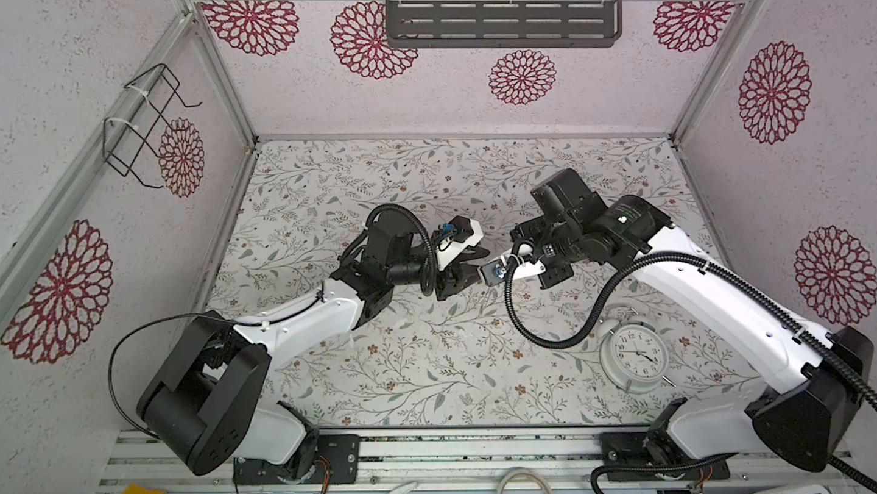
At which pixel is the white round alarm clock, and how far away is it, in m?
(634, 357), 0.826 m
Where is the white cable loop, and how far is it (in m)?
(501, 483), 0.720 m
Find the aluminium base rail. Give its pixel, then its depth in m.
(402, 460), 0.770 m
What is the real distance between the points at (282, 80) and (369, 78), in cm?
22.1
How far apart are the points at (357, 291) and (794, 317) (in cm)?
49.4
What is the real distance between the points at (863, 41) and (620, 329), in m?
0.62
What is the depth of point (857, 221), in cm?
75.0
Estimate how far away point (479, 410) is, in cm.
80.9
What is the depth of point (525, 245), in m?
0.65
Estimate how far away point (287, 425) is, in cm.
60.8
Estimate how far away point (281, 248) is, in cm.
102.3
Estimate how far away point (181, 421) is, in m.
0.43
